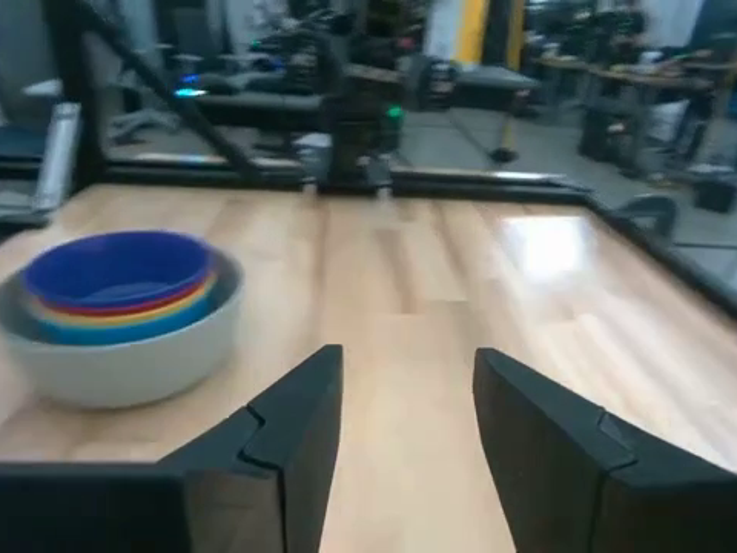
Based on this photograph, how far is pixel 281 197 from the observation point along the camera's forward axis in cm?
70.1

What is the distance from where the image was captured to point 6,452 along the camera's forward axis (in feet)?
0.916

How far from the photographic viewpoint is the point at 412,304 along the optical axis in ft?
1.501

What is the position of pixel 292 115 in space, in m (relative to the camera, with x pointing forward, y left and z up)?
(1.093, 0.166, 0.351)

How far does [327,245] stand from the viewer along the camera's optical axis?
56.3 centimetres

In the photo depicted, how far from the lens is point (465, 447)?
0.305m

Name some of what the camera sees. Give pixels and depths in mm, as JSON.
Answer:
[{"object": "dark blue bowl", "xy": [117, 268], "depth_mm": 370}, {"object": "pale grey bowl", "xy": [117, 366], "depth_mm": 285}]

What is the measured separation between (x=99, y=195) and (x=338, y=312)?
426 mm

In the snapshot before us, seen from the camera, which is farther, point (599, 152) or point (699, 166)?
point (599, 152)

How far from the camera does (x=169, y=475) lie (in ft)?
0.117

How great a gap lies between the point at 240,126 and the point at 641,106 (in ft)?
13.877

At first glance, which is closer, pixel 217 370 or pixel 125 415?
pixel 125 415

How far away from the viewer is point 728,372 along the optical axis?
39.4cm

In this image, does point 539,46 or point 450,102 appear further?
point 539,46

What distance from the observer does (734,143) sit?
157.30 inches

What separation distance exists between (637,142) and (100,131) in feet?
15.180

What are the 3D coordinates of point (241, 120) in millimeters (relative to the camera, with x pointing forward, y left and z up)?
(1109, 281, 345)

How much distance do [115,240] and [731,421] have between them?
46.2 centimetres
